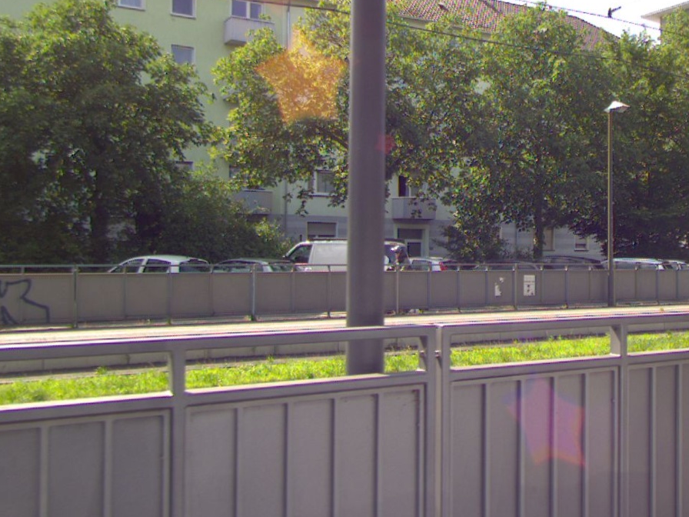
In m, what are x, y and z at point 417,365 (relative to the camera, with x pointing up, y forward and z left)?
(-1.24, 9.16, -0.90)

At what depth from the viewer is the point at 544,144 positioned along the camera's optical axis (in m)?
29.4

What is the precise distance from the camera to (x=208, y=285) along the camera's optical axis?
13.6 metres

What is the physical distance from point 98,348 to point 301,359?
106 inches

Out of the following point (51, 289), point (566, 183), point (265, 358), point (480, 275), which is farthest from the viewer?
point (566, 183)

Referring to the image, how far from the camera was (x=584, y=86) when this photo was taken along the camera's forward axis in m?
29.1

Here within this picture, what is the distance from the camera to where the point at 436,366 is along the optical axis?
9.31 metres

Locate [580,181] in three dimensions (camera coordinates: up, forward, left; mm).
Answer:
(2817, 27895, -9029)

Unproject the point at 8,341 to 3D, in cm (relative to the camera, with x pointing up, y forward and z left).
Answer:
(-99, 1012, 410)

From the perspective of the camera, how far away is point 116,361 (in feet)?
34.4

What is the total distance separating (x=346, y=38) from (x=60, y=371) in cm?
799

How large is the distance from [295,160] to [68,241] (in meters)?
7.90

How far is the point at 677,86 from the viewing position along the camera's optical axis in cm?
3172

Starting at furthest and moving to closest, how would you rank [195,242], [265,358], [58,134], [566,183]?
[566,183], [195,242], [58,134], [265,358]

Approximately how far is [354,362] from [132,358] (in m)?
3.03

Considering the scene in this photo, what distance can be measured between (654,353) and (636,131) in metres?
25.0

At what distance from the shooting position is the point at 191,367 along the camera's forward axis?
375 inches

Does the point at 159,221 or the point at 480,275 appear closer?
the point at 480,275

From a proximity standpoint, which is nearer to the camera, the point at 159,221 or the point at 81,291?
the point at 81,291

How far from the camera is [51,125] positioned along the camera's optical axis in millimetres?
22049

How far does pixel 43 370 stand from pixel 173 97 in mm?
15353

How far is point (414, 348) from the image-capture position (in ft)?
35.4

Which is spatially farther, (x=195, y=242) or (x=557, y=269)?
(x=195, y=242)
